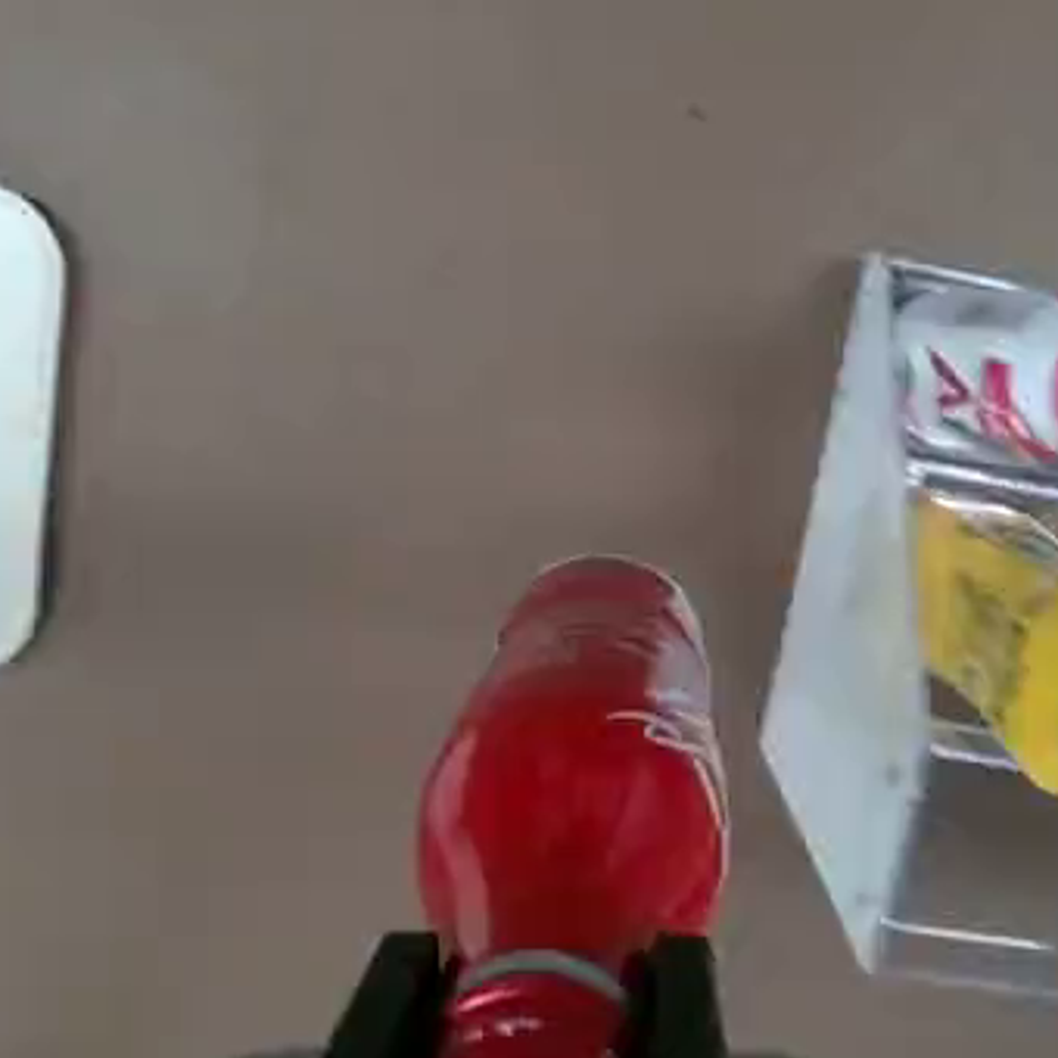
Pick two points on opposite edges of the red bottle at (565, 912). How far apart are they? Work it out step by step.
Actual size ≈ 4.2 cm
Edge pixels: (423, 906), (706, 918)
Apparent size = √((706 − 423)² + (918 − 906)²) = 283 px
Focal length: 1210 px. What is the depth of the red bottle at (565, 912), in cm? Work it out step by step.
Depth = focal length × actual size / apparent size = 1210 × 4.2 / 283 = 18.0 cm
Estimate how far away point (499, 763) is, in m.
0.188
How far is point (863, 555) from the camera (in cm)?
47.2
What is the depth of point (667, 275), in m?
0.546
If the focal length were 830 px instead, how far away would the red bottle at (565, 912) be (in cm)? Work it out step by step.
Depth = focal length × actual size / apparent size = 830 × 4.2 / 283 = 12.3 cm
